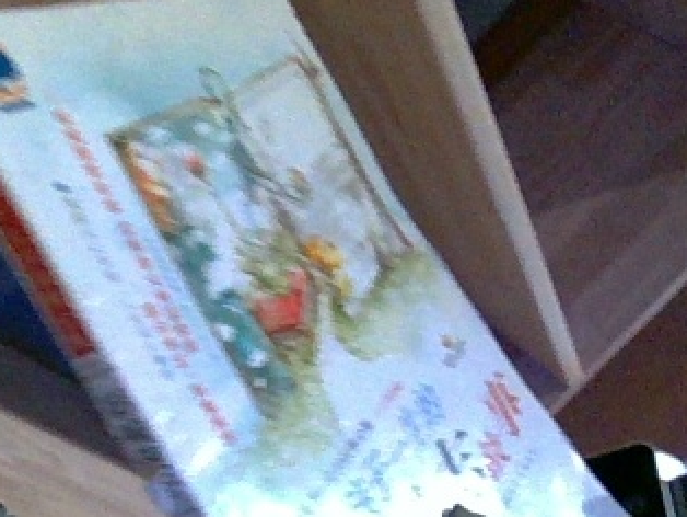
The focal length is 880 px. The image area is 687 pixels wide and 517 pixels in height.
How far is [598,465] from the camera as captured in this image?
12.56 inches

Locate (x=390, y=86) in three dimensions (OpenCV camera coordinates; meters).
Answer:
(0.024, -0.090, 0.483)

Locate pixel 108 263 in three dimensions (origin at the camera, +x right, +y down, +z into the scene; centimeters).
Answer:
(-4.4, 0.1, 16.3)

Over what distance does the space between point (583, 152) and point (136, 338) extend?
86.3cm

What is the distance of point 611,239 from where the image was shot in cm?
89.2

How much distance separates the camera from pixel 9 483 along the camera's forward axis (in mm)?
504

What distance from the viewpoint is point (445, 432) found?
0.25 meters

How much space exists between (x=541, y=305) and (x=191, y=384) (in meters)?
0.53

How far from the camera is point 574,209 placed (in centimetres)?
92.7

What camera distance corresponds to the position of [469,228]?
605mm

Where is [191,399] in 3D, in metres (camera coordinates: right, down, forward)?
(-0.029, 0.027, 0.166)

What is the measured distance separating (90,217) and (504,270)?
0.50 meters

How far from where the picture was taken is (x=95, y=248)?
162mm

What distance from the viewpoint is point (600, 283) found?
87.2 centimetres

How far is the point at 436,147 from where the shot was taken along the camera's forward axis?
0.52 metres

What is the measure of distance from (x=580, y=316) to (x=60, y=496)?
20.69 inches

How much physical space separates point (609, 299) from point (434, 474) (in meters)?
0.67
